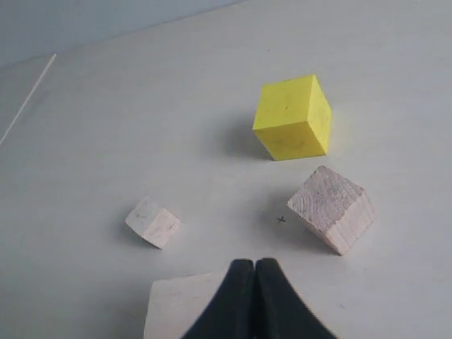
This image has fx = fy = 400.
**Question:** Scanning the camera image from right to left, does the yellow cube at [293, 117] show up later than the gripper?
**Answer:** No

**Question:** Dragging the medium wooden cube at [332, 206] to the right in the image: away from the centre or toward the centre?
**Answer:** Away from the centre

